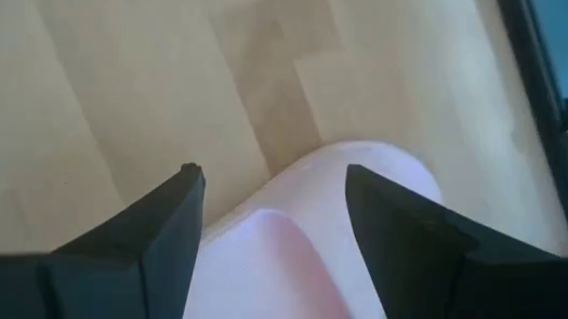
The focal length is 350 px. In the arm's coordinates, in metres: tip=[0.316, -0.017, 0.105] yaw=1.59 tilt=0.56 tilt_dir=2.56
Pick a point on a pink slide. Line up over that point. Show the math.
Pink slide: pixel (279, 268)
Where the gripper would land: (201, 168)
Offset right in the picture ≈ 0.057 m
Offset up in the picture ≈ -0.070 m
Picture right, in the arm's axes = (cos(yaw), sin(yaw)) = (cos(1.59), sin(1.59)) = (-0.019, 1.000)
Picture up, in the arm's axes = (-sin(yaw), cos(yaw)) = (-1.000, -0.019)
Move = offset right · picture right + offset up · picture up = 0.057 · (-0.019, 1.000) + (-0.070) · (-1.000, -0.019) = (0.069, 0.058) m
New position = tip + move = (0.316, -0.017) + (0.069, 0.058) = (0.385, 0.041) m
Length of the move = √(0.069² + 0.058²) = 0.090 m
Already lined up (within 0.02 m)? 0.090 ≥ 0.02, so no
